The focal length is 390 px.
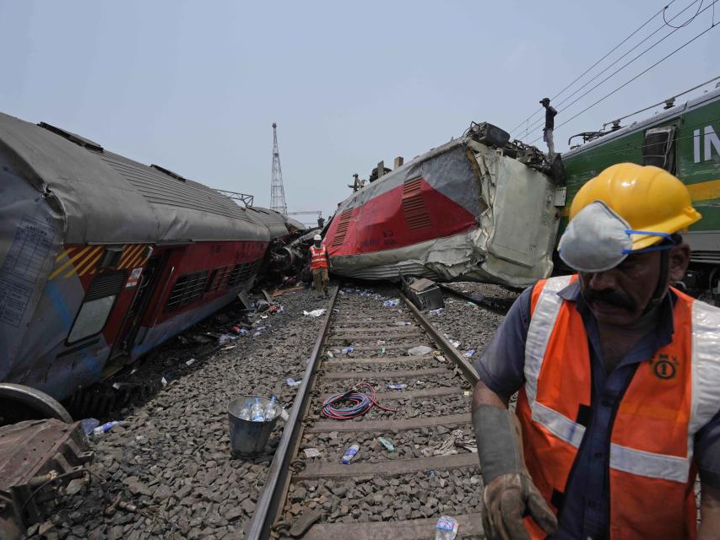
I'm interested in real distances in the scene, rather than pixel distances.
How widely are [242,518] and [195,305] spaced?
4.30 metres

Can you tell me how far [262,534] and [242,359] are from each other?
342cm

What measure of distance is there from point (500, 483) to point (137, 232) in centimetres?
380

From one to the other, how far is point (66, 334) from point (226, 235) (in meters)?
3.29

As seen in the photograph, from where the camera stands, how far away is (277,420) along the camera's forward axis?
130 inches

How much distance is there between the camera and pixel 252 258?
8680mm

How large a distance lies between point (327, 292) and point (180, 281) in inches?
239

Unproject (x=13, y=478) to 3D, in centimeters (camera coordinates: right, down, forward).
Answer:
(-181, 110, 208)

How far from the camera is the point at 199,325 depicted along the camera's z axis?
7.60 metres

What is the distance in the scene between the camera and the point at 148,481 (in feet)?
9.18

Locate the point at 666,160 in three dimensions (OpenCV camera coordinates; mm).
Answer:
(4822, -1719, 5948)

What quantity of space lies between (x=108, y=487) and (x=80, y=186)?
2.35 m

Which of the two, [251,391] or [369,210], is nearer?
[251,391]

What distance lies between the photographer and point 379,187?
36.2ft

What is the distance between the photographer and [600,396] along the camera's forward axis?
1.17m

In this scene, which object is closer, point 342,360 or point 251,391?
point 251,391

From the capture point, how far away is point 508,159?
787 centimetres

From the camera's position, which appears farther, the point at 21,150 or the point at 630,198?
the point at 21,150

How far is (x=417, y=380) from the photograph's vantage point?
176 inches

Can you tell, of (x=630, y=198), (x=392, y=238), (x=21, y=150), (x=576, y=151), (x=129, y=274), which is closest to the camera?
(x=630, y=198)

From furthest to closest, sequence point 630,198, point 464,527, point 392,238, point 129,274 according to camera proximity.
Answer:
point 392,238
point 129,274
point 464,527
point 630,198

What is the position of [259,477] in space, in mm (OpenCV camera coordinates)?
(-715, 1488, 2787)

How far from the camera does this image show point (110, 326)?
3979 mm
